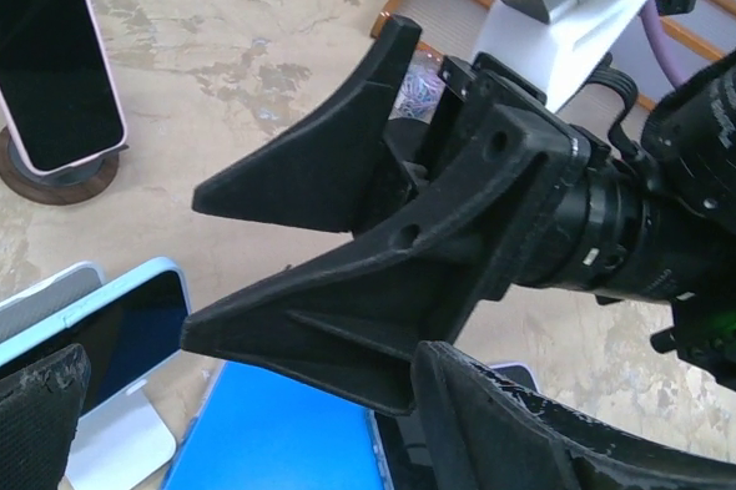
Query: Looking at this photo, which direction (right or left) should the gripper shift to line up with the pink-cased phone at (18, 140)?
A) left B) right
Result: A
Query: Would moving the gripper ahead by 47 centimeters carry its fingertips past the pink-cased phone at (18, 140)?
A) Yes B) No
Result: A
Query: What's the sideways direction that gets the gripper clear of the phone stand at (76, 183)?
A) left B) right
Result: B
